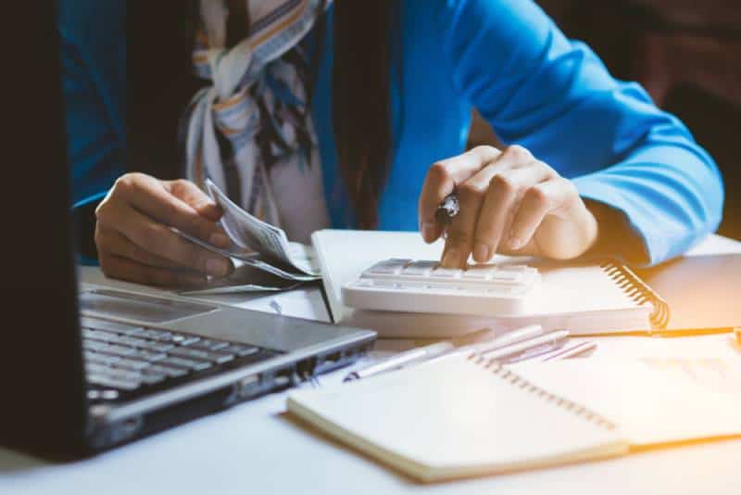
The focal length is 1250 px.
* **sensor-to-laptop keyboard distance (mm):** 689
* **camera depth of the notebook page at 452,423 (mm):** 647
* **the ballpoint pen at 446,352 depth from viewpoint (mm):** 753
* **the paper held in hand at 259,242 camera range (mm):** 949
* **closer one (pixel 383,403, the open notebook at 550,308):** pixel 383,403
